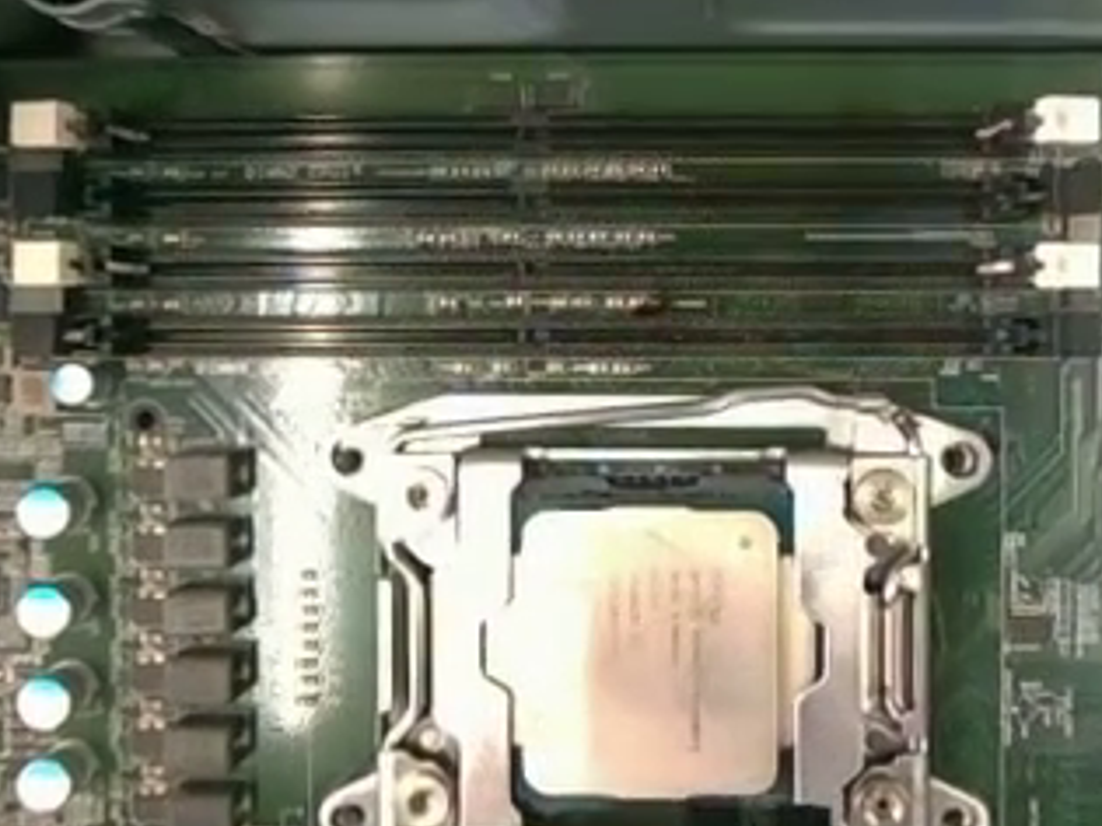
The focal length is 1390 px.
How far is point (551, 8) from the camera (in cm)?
19.8
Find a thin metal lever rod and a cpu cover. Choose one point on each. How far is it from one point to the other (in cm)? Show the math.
Thin metal lever rod: at (641, 418), depth ≈ 21.1 cm
Cpu cover: at (435, 673), depth ≈ 21.1 cm
Difference across the image ≈ 5.0 cm
Depth difference = 21.1 - 21.1 = 0.0 cm
Total distance = √(difference across the image² + depth difference²) = √(5.0² + 0.0²) = 5.0 cm
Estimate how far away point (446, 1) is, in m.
0.20
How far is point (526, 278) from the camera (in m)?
0.21
